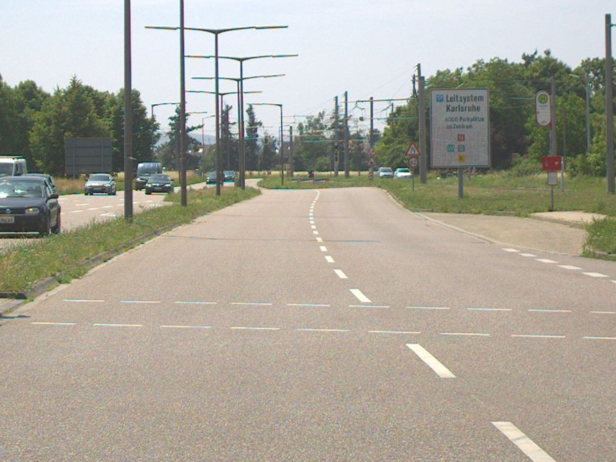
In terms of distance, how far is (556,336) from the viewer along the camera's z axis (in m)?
19.9

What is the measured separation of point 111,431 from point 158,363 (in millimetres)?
4302

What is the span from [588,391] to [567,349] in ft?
11.6

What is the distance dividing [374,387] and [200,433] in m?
2.93

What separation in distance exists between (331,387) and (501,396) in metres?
1.22

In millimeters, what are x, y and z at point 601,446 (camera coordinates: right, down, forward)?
(1639, 1197, 11803)

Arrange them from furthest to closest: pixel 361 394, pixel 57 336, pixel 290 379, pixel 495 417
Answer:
pixel 57 336
pixel 290 379
pixel 361 394
pixel 495 417

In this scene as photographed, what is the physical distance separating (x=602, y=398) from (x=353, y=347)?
4.21 metres

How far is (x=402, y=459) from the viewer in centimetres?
1109

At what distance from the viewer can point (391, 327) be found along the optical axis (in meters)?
20.8

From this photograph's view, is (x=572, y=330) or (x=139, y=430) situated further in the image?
(x=572, y=330)

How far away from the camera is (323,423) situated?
12.6 m

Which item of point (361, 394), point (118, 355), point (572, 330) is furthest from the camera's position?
point (572, 330)

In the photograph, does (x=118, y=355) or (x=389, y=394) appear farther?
(x=118, y=355)

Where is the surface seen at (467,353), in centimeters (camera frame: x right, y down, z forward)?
(135, 103, 1778)

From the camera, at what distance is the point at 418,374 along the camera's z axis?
15.9m

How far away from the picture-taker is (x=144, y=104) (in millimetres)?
53350

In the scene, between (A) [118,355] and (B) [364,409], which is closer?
(B) [364,409]

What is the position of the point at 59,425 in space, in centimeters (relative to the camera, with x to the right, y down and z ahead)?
(-147, 114, 1237)

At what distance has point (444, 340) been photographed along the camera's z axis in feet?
62.4

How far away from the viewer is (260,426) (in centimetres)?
1250

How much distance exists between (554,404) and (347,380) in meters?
2.06

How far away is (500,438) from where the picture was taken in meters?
12.0
